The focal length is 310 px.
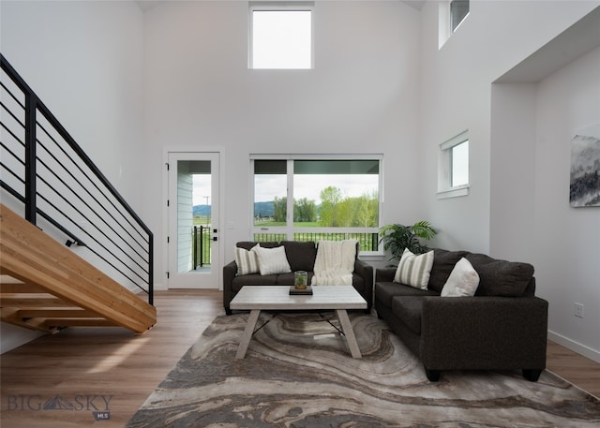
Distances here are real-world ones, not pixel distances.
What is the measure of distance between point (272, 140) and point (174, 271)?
2623mm

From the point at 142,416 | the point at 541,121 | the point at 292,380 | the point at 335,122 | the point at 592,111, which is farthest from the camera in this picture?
the point at 335,122

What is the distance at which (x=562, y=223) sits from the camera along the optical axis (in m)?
2.81

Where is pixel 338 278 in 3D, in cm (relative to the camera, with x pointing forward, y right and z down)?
(375, 48, 80)

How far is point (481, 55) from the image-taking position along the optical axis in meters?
3.25

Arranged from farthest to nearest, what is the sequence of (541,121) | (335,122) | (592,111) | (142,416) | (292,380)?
(335,122)
(541,121)
(592,111)
(292,380)
(142,416)

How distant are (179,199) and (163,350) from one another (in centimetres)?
276

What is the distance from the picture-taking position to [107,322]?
9.55ft

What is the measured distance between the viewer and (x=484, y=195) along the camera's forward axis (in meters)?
3.18

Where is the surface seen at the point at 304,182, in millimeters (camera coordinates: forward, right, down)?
(4977, 69, -520)

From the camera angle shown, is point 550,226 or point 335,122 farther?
point 335,122

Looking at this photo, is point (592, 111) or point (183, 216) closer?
point (592, 111)

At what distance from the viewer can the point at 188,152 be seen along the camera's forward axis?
489 cm

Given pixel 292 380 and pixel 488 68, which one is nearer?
pixel 292 380

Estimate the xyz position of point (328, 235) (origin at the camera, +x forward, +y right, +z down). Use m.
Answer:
(4.91, 0.46, 0.35)

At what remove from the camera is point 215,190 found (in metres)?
4.89

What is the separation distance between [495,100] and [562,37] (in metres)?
0.78

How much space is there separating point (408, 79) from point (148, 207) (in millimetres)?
4608

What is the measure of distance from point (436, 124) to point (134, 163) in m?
4.48

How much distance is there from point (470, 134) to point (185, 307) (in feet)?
13.2

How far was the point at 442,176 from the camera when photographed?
4.22m

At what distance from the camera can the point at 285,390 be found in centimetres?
202

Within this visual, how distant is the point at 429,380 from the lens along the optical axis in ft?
7.10
